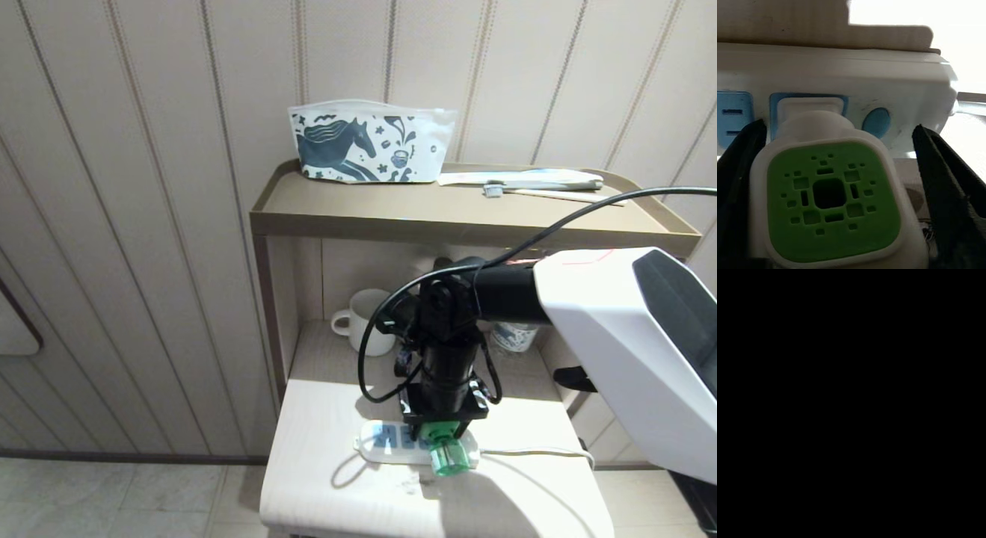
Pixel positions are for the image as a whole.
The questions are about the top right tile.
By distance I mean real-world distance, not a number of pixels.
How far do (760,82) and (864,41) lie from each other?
0.052 m

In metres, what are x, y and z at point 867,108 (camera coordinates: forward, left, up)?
(0.128, -0.007, 0.012)

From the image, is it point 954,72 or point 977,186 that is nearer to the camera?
point 977,186

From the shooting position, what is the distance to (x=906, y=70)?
0.409ft

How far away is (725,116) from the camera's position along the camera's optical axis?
0.122 m

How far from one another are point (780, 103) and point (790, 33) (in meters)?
0.032

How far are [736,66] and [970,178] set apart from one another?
101 millimetres

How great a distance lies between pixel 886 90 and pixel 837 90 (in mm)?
22

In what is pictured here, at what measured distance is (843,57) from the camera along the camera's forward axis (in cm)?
12.4

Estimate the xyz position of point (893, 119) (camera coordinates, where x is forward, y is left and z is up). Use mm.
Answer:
(132, -19, 7)

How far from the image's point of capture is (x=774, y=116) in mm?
125

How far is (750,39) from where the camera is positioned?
0.121 meters

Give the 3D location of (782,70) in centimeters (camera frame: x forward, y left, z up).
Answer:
(11.4, 3.0, 2.8)

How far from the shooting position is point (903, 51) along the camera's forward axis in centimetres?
13.4

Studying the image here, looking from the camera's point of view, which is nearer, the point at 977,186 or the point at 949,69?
the point at 977,186

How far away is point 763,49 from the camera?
0.118m

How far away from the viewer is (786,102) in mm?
120

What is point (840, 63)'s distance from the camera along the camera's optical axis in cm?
12.1

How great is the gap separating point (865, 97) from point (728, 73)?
61 millimetres
